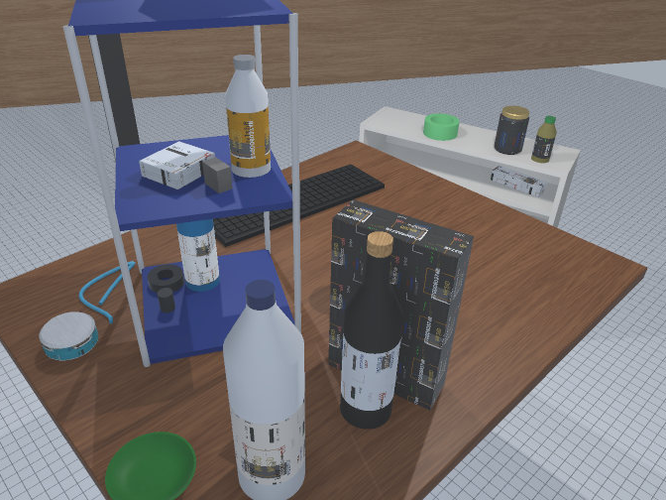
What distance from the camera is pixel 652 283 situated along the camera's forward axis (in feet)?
7.97

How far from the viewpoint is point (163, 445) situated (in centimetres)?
76.9

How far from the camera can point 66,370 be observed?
886 mm

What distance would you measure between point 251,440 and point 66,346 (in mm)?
406

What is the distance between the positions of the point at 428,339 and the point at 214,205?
347mm

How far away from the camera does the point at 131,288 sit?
31.77 inches

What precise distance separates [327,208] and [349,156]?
28.3cm

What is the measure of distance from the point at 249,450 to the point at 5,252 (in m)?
2.29

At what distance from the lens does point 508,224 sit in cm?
126.7

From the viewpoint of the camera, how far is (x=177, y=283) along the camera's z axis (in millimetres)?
1032

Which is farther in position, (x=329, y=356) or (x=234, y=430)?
(x=329, y=356)

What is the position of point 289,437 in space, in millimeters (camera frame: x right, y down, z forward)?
(-50, 215, 656)

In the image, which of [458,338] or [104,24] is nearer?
[104,24]

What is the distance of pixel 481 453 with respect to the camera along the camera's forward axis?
5.656ft

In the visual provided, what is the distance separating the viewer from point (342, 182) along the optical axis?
137.5cm

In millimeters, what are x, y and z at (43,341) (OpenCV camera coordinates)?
(-457, 145, 890)
